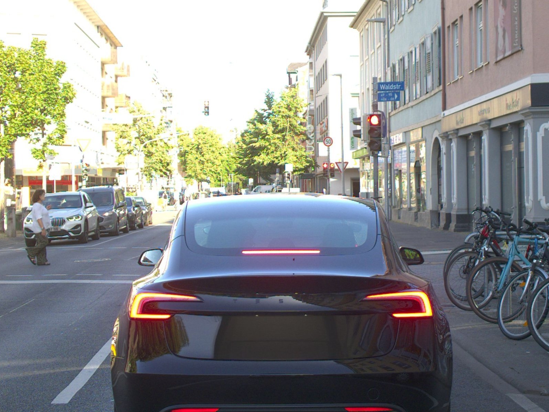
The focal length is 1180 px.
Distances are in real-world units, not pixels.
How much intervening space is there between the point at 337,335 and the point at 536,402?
126 inches

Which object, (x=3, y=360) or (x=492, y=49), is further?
(x=492, y=49)

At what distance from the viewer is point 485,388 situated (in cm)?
876

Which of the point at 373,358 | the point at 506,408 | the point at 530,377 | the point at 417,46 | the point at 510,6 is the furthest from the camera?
the point at 417,46

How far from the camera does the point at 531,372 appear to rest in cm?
944

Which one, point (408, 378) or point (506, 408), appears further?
point (506, 408)

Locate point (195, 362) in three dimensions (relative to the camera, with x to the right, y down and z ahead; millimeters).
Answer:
(-391, 765, 5790)

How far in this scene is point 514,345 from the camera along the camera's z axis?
1094 centimetres

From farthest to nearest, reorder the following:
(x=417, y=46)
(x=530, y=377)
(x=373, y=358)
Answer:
1. (x=417, y=46)
2. (x=530, y=377)
3. (x=373, y=358)

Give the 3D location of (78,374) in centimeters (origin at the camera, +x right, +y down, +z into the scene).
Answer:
(-160, 136, 959)

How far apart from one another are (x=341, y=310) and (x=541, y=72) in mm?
22780

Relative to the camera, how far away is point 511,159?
32239 mm

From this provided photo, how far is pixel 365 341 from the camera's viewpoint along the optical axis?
18.6ft

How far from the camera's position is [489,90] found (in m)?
33.6

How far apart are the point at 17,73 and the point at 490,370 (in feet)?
119

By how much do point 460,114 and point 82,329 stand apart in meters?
26.9

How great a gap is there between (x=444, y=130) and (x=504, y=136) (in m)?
9.84

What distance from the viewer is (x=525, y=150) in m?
30.1

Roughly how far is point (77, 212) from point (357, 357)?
29.6m

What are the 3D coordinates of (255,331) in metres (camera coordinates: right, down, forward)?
(-0.09, 0.61, 5.76)

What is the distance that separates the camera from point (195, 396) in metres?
5.70

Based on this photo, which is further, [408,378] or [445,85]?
[445,85]

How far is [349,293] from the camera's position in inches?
223
